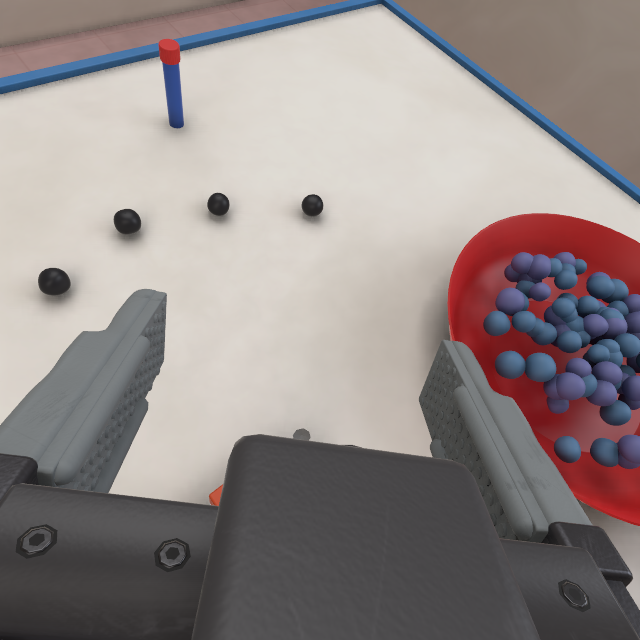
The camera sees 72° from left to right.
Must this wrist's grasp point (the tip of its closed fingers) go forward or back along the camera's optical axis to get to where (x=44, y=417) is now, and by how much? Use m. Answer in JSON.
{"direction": "back", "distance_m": 0.069}

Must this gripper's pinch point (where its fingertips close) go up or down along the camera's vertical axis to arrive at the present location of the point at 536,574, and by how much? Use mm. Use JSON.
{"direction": "down", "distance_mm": 30}

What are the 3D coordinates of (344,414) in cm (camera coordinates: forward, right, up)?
(50.0, 2.8, -10.7)

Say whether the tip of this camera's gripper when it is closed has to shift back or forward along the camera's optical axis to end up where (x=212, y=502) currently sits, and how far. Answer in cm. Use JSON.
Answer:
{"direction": "forward", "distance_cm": 19.2}

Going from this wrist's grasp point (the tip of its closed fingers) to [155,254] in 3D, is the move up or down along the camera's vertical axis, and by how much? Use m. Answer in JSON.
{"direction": "up", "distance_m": 0.093}

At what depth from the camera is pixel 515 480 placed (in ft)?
0.336

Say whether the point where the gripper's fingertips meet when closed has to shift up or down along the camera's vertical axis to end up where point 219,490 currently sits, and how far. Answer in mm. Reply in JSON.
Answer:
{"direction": "down", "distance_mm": 125}

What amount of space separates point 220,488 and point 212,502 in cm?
1.2

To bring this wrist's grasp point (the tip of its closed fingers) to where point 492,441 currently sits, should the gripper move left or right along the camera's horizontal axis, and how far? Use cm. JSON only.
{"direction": "right", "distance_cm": 5.0}

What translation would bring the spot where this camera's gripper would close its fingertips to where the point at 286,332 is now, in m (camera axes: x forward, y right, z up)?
(0.380, -0.034, -0.005)

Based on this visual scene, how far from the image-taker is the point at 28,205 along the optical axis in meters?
0.559

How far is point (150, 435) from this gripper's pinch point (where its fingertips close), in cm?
35.2

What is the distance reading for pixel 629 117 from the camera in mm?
1857

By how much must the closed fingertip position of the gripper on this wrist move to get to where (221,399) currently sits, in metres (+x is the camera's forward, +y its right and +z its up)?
(0.324, -0.101, -0.076)

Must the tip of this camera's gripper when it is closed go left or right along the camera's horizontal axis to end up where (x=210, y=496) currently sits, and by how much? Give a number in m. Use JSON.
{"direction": "left", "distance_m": 0.080}

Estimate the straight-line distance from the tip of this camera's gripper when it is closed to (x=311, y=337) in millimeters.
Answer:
384

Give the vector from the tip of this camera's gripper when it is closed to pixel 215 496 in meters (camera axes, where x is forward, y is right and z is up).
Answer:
(0.192, -0.076, -0.129)

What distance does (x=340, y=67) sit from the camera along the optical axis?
0.847 metres
